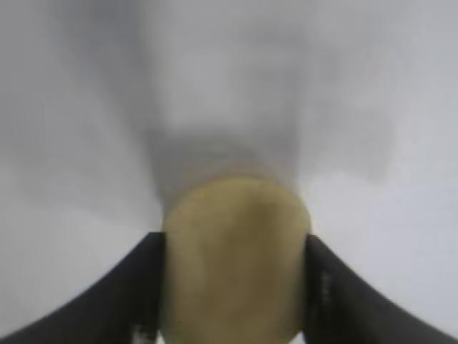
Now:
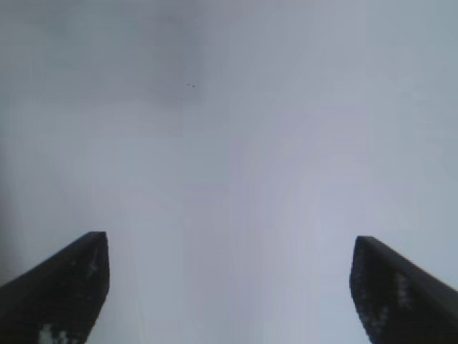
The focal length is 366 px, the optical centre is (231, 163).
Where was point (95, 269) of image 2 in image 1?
on the gripper
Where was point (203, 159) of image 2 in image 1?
out of view
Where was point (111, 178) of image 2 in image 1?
out of view
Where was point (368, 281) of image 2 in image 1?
on the gripper
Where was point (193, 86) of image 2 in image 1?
out of view
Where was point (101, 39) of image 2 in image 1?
out of view
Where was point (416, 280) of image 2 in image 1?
on the gripper
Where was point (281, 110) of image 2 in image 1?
out of view
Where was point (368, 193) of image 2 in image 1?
out of view
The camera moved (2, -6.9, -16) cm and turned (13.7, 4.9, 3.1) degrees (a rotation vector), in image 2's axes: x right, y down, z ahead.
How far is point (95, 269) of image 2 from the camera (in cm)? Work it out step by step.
In image 1: it moves with the camera, so can't triangulate
Depth by eye ~ 10.8 cm
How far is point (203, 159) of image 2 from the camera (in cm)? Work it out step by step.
In image 1: out of view, so can't triangulate
Depth by eye ~ 27.8 cm
